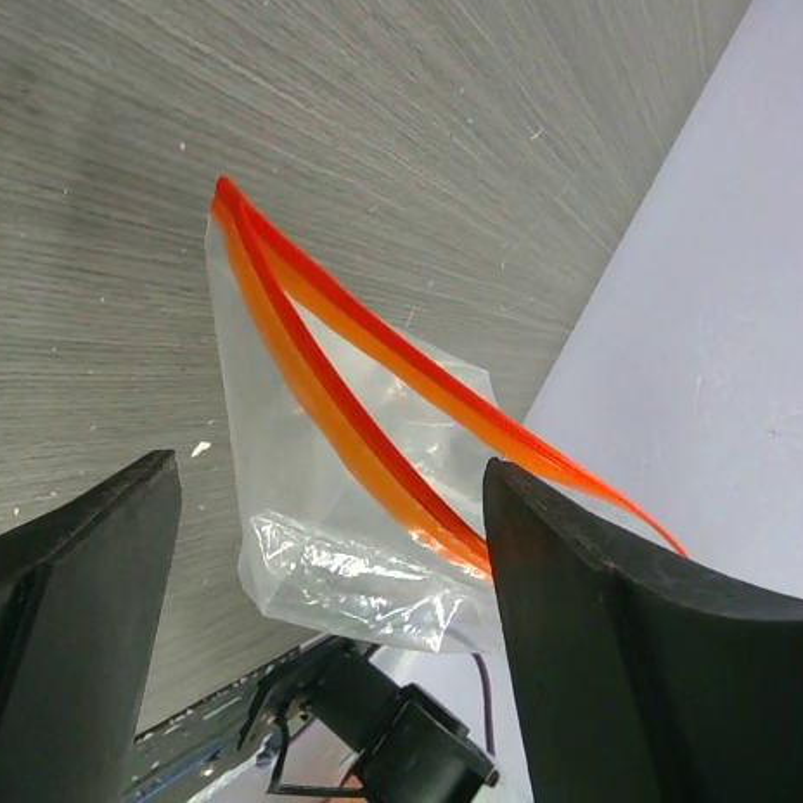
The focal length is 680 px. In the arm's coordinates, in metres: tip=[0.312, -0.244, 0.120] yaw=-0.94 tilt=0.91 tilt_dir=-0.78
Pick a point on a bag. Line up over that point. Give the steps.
Bag: at (367, 431)
Where the gripper would land: (329, 467)
Offset right in the picture ≈ 0.002 m
Offset up in the picture ≈ 0.016 m
Picture right, in the arm's axes = (cos(yaw), sin(yaw)) = (cos(-0.94), sin(-0.94)) = (0.590, -0.808)
Picture up, in the arm's axes = (-sin(yaw), cos(yaw)) = (0.808, 0.590)
Move = offset right × picture right + offset up × picture up = 0.002 × (0.590, -0.808) + 0.016 × (0.808, 0.590) = (0.014, 0.008) m
New position = tip + move = (0.312, -0.244) + (0.014, 0.008) = (0.326, -0.236) m
Length of the move = √(0.014² + 0.008²) = 0.016 m
Lined up before the move (within 0.02 m)? 0.016 < 0.02, so yes
